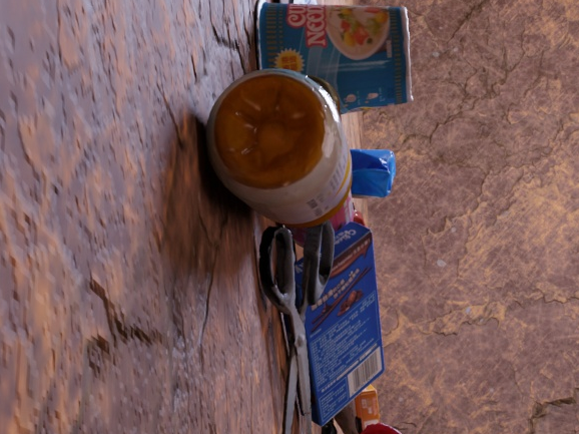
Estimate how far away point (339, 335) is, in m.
0.731
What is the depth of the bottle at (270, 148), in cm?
52.6
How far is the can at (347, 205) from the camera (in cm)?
68.6
